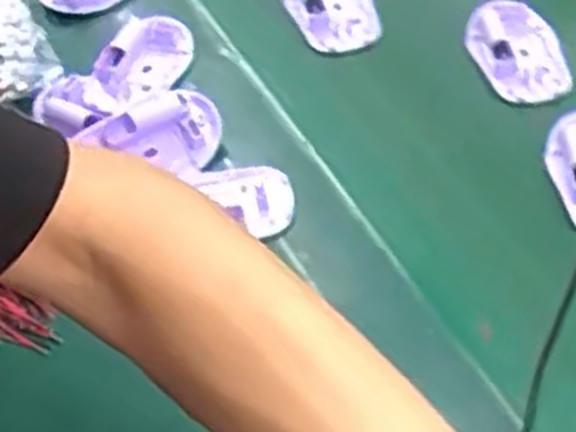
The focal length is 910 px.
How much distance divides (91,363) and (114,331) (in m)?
0.189

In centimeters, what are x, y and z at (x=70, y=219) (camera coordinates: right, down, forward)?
(-7.4, 0.1, 31.7)

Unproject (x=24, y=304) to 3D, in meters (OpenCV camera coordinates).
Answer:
(-0.150, 0.051, 0.534)

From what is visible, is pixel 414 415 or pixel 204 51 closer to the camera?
pixel 414 415

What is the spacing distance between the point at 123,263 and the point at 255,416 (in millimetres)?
69

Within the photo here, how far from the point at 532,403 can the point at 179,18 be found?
1.204 feet

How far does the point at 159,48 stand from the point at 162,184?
0.329m

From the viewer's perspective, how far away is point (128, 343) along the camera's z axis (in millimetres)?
331

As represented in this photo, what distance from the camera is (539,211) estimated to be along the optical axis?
56.5 centimetres

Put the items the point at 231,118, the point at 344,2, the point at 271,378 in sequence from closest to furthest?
1. the point at 271,378
2. the point at 231,118
3. the point at 344,2

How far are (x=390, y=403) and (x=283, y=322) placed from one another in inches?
1.78

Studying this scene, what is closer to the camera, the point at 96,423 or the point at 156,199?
the point at 156,199

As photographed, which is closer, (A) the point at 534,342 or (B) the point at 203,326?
(B) the point at 203,326

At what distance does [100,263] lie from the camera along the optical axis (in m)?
0.319

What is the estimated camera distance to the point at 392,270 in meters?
0.548

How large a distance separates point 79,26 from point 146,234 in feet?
1.267

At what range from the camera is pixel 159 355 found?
324 mm

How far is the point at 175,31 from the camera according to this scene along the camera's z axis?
0.654 metres

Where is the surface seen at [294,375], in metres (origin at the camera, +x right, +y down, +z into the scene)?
(0.002, 0.053, 0.302)

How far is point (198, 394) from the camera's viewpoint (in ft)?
1.047

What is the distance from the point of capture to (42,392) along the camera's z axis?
1.665 feet

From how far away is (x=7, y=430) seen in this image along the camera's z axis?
0.497 meters

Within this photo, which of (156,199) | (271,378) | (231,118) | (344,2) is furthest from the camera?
(344,2)
